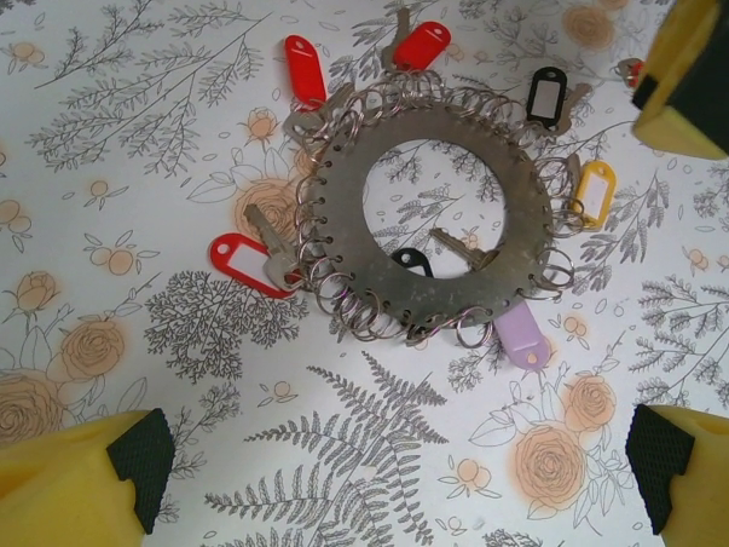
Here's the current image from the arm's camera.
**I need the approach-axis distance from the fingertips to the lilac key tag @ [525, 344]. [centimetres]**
Estimated 13.1 centimetres.

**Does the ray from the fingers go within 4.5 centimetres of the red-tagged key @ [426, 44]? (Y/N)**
N

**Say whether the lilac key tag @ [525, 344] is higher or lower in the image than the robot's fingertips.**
The lilac key tag @ [525, 344] is higher in the image.

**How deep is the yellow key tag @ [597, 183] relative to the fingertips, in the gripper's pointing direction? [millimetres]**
214 millimetres or so.

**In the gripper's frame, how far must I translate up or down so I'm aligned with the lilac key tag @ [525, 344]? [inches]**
You'd move 3.0 inches down.

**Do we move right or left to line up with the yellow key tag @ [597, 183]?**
The yellow key tag @ [597, 183]? right.

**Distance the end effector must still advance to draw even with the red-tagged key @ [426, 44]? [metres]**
It's 0.254 metres.

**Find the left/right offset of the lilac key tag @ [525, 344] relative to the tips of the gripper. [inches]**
2.7 inches right.

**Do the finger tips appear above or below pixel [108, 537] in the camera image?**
The finger tips appear above pixel [108, 537] in the camera image.

